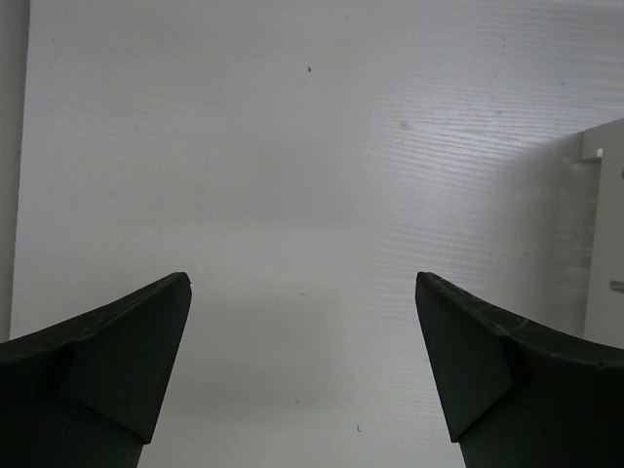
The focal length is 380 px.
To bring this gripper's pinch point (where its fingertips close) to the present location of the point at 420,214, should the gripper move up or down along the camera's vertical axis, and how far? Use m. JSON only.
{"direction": "up", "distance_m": 0.032}

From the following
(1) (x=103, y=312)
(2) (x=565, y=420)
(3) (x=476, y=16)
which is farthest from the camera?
(3) (x=476, y=16)

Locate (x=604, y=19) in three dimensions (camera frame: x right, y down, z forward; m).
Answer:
(0.182, -0.138, 0.238)

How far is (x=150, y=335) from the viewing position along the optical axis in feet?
0.384

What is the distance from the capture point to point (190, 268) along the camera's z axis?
25.0 centimetres

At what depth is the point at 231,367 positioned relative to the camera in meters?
0.253

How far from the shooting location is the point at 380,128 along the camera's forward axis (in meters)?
0.243

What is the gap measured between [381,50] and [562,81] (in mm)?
117

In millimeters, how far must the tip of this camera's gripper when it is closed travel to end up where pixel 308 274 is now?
100

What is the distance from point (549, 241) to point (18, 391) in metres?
0.273

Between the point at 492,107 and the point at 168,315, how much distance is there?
227 mm

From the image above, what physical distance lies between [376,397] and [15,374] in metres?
0.225

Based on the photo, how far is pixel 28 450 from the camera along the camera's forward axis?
0.071m

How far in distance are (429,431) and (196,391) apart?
0.159m

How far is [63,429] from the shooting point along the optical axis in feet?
0.254

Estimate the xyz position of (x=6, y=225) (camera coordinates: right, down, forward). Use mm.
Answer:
(-206, -9, 252)

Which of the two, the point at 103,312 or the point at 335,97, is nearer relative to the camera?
the point at 103,312

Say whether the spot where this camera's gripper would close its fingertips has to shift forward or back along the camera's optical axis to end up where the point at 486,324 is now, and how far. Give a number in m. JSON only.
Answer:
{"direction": "back", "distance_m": 0.059}

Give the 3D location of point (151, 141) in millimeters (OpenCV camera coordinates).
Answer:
(-106, -63, 246)

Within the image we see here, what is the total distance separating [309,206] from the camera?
247 mm

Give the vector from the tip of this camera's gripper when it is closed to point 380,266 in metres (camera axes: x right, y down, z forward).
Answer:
(0.049, 0.002, 0.099)

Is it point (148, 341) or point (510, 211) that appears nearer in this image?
point (148, 341)

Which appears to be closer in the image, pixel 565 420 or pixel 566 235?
pixel 565 420

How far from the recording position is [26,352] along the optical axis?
0.075 meters

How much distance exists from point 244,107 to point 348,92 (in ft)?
0.221

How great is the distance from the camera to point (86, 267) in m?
0.250

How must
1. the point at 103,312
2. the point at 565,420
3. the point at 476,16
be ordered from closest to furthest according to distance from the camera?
1. the point at 565,420
2. the point at 103,312
3. the point at 476,16
